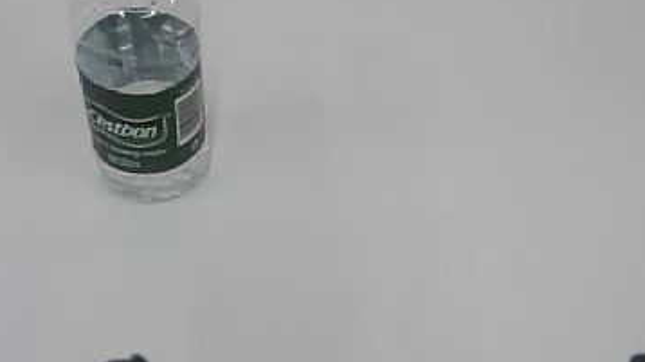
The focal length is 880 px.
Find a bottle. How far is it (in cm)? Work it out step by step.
Pixel: (136, 13)
Edges: (73, 28), (199, 18)
Span in pixels = sqrt((199 - 73)^2 + (28 - 18)^2) = 126 px
Physical span: about 5.4 cm
Depth = focal length * physical span / span in pixels = 880 * 5.4 / 126 = 37.7 cm
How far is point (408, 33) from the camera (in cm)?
55.7
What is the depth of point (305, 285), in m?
0.413
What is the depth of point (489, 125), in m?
0.505
